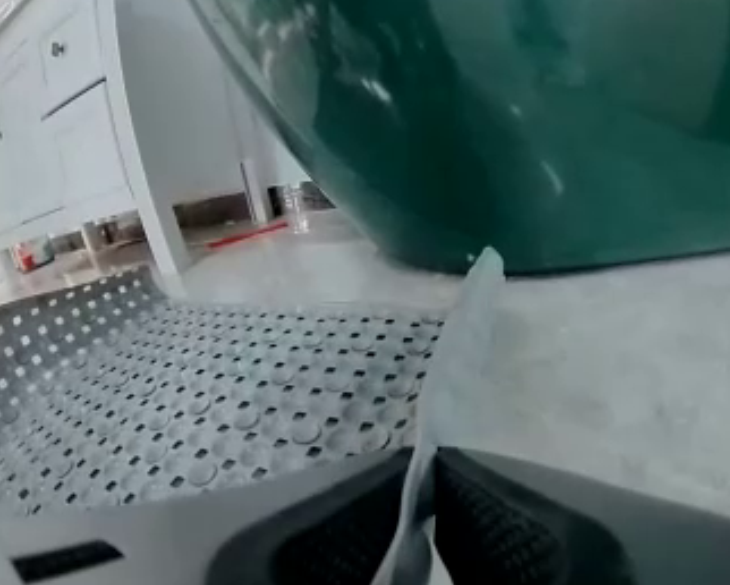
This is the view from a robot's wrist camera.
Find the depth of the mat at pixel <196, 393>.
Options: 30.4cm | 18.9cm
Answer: 30.4cm
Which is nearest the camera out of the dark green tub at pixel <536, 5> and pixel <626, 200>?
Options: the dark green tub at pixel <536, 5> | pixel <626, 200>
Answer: the dark green tub at pixel <536, 5>
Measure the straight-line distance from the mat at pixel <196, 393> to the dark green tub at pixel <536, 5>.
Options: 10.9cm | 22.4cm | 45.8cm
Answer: 45.8cm
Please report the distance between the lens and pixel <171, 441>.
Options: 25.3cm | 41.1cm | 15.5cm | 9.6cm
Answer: 25.3cm
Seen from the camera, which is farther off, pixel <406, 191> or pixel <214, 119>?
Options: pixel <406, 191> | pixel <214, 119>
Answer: pixel <214, 119>
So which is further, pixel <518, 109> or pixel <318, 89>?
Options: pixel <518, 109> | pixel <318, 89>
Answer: pixel <318, 89>
